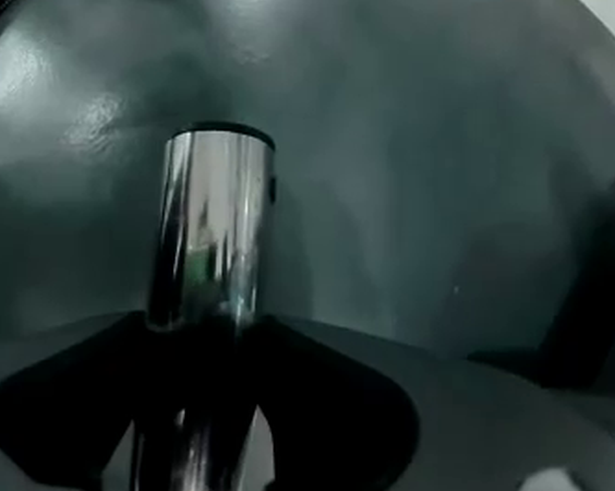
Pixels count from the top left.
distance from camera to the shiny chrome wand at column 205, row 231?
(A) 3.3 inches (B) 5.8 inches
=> A
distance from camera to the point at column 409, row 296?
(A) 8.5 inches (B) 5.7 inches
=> B
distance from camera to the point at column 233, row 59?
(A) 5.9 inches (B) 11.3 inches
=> A
